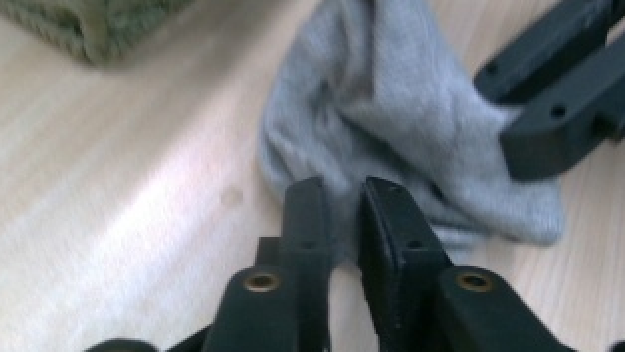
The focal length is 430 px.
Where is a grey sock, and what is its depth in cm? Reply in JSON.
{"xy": [377, 112], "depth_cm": 8.9}
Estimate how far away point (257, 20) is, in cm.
14.9
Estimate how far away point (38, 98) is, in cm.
11.4
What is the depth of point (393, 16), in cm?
8.6
